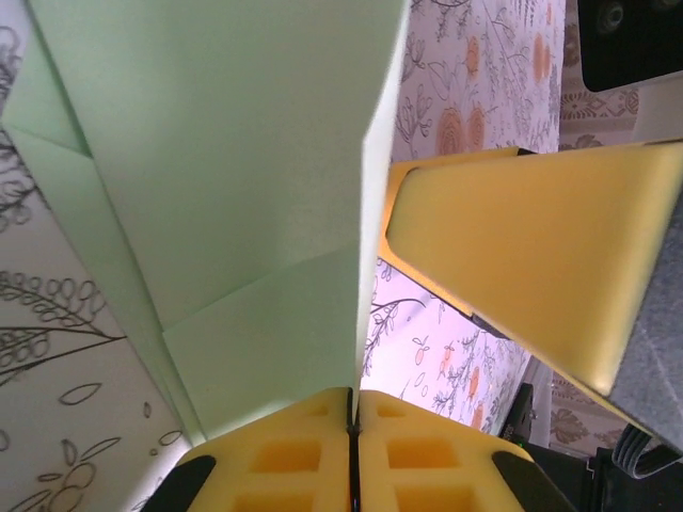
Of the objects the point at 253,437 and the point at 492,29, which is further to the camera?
the point at 492,29

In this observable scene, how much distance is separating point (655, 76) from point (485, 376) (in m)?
0.235

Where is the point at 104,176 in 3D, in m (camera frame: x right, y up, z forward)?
(-0.041, 0.014, 0.071)

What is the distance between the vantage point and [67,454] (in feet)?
0.236

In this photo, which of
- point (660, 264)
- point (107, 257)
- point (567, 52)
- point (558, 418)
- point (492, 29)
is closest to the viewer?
point (660, 264)

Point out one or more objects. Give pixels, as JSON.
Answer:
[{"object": "paper plane", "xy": [235, 192]}]

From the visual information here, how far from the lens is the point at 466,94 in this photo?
218 mm

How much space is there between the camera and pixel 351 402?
79 mm

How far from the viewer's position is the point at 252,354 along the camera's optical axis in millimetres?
89

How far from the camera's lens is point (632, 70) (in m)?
0.119

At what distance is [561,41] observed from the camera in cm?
43.6

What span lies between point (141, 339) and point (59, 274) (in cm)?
2.0

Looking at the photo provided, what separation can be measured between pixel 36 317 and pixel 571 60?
0.605 m

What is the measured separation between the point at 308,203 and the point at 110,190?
3.5 centimetres

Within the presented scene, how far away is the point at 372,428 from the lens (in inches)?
2.80

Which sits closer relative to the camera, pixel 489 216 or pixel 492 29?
pixel 489 216

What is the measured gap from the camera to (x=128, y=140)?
0.068 metres

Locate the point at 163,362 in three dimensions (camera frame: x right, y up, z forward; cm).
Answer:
(-3.8, -2.2, 8.6)
